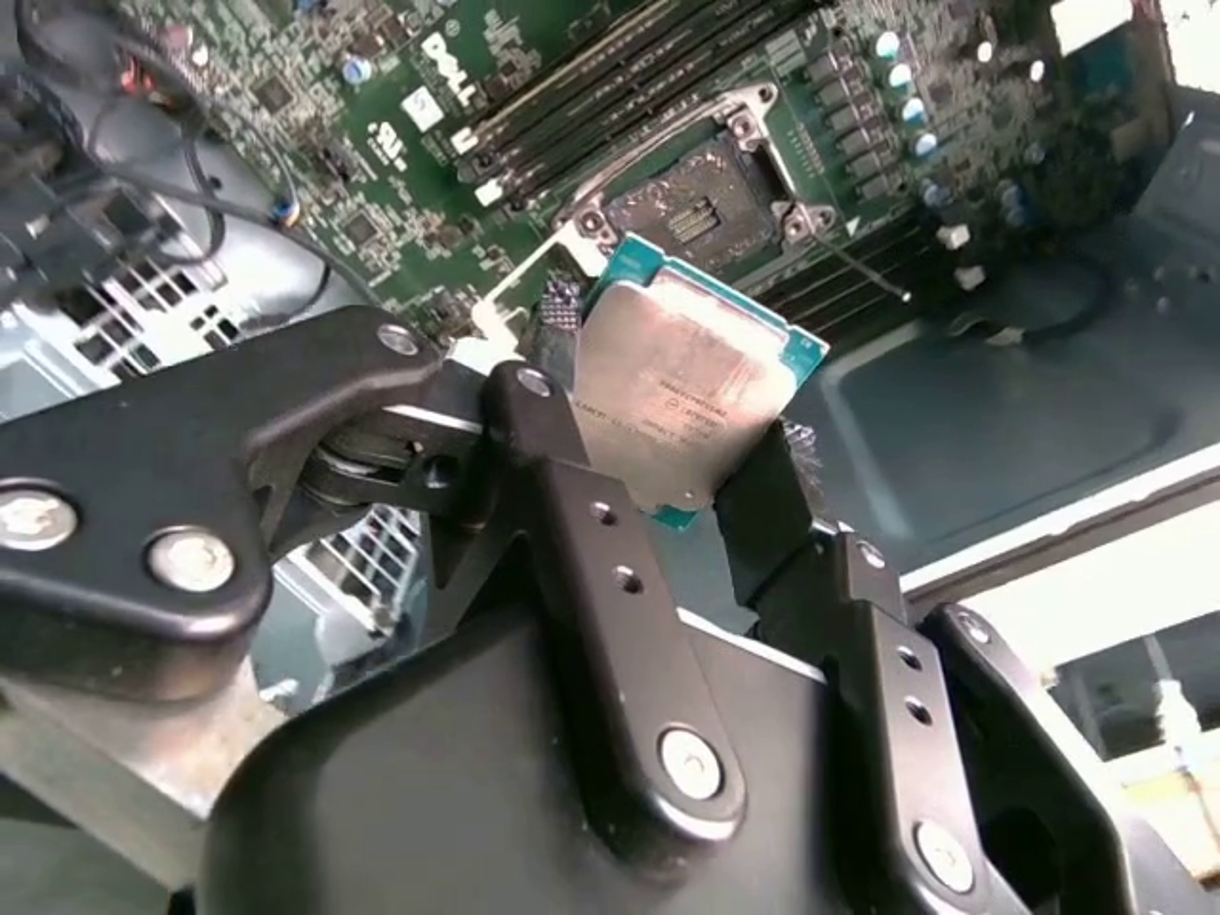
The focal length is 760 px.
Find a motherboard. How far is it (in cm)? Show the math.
Pixel: (845, 157)
Edges: (264, 171), (1129, 171)
Size in the image = 1129 - 264 = 865 px
Actual size: about 34.0 cm
Depth = focal length * actual size / size in the image = 760 * 34.0 / 865 = 29.9 cm
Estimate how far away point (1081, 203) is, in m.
0.31
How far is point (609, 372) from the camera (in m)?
0.14
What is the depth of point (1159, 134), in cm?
26.9
